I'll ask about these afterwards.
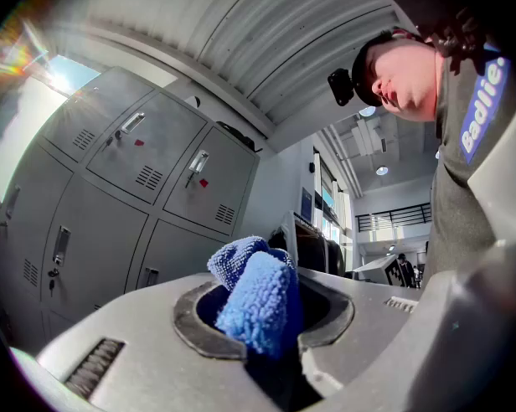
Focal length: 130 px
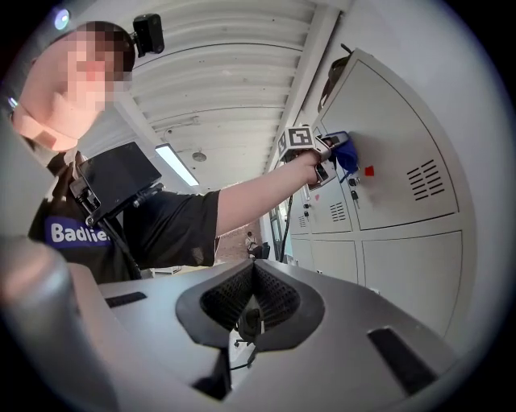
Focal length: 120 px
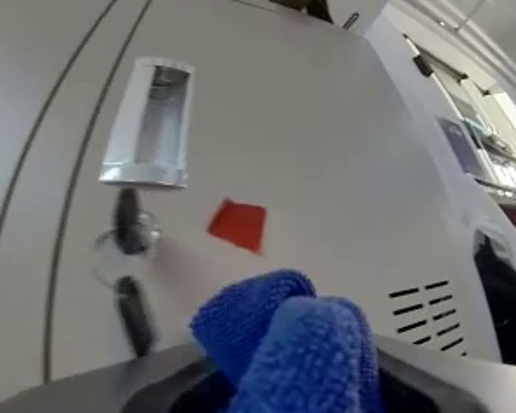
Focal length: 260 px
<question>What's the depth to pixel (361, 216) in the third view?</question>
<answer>0.5ft</answer>
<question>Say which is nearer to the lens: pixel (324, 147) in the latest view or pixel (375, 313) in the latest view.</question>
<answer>Pixel (375, 313) in the latest view</answer>
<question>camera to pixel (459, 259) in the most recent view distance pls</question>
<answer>0.6ft</answer>
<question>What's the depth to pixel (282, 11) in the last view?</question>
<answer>0.9ft</answer>
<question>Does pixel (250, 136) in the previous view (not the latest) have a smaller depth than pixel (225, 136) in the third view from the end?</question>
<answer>No</answer>
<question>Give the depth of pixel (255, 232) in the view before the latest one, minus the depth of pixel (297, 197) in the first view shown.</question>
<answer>7.0ft</answer>
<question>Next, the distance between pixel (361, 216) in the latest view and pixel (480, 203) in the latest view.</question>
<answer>2.4ft</answer>
